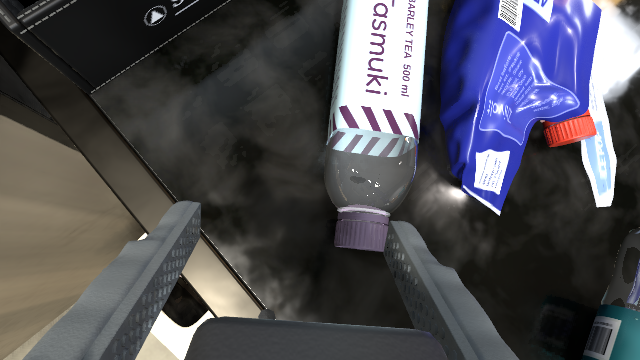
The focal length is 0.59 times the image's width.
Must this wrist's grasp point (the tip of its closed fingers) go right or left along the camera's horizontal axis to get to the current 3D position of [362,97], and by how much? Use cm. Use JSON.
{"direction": "right", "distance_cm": 3.8}

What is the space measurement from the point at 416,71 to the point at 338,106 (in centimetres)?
5.7

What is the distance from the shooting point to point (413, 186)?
0.30 metres

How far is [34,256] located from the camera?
53.4cm

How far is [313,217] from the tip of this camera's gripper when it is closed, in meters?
0.12

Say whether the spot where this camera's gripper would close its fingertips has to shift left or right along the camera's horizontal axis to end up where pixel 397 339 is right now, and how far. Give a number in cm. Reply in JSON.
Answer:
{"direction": "right", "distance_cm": 2.0}

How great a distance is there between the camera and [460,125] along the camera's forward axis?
278 millimetres

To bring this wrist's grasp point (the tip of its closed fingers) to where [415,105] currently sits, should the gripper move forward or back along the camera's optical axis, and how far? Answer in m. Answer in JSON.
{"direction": "forward", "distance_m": 0.082}

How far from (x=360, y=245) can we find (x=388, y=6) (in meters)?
0.16

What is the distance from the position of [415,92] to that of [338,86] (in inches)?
2.00

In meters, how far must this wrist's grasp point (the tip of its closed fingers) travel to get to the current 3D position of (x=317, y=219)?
0.12

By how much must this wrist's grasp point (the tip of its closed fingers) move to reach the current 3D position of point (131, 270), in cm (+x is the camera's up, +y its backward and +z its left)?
(-0.4, 6.0, 4.2)

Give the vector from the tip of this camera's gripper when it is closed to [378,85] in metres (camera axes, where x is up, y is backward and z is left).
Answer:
(0.082, -0.079, -0.048)

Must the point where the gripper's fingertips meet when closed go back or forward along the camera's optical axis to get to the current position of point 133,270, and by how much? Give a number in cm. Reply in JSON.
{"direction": "back", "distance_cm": 6.0}

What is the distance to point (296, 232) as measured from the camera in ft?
0.93

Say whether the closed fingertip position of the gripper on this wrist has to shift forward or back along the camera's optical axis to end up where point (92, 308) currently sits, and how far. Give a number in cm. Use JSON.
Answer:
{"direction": "back", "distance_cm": 7.6}

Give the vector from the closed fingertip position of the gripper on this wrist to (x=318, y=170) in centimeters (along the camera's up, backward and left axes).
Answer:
(2.9, -12.5, -1.0)

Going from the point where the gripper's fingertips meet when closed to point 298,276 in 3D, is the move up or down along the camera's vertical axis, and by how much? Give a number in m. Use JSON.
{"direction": "down", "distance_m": 0.049}

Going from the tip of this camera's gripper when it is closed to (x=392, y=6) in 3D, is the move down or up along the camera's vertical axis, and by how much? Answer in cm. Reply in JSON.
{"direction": "up", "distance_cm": 13.8}

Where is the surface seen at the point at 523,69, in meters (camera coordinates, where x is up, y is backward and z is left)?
(0.078, -0.269, -0.144)
